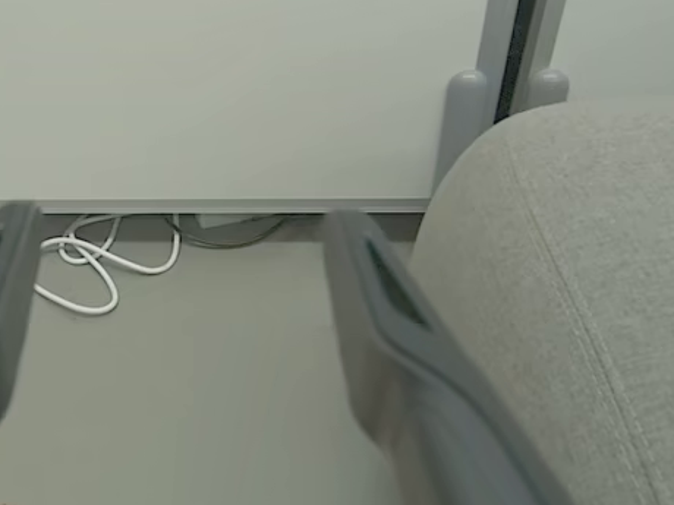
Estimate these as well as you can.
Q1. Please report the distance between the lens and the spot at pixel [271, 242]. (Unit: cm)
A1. 90.3

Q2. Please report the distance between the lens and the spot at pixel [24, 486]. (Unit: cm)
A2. 61.1

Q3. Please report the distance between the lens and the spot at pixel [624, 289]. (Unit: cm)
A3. 34.6

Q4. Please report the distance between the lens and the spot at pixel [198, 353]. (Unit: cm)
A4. 75.4

